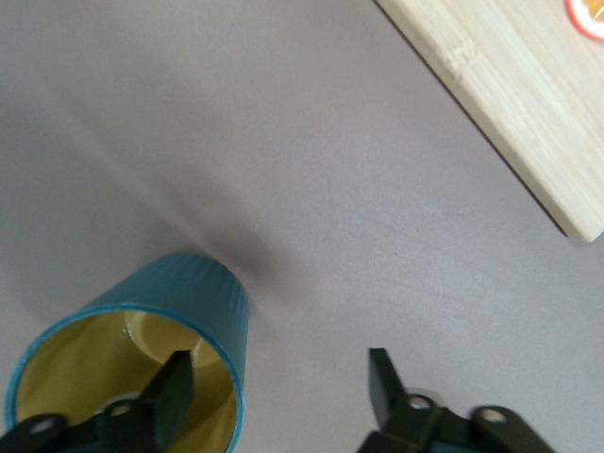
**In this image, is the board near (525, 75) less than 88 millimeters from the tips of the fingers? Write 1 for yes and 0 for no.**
0

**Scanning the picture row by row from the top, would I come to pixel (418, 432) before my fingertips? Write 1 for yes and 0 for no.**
0

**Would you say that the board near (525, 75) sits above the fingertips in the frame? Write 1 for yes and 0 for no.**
1

